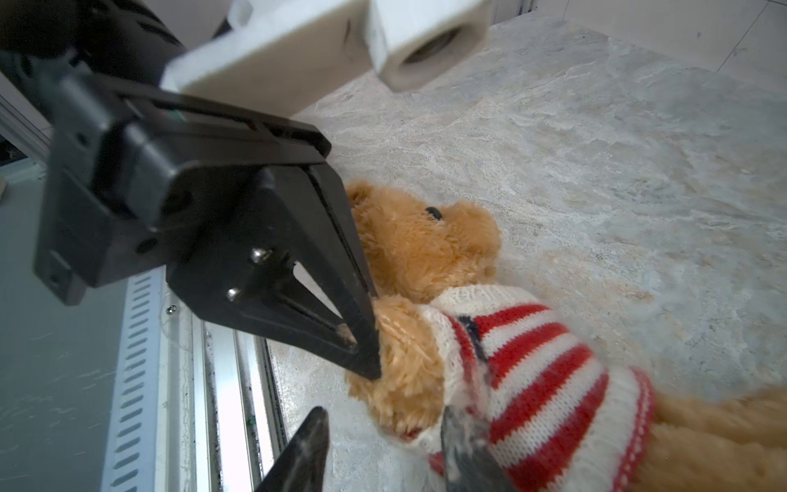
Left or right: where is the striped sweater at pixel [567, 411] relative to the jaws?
right
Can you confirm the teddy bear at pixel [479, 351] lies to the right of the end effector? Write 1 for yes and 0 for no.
1
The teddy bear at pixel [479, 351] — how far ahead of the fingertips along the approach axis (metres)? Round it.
0.02 m
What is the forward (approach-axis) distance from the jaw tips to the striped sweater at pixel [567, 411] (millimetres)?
7 mm
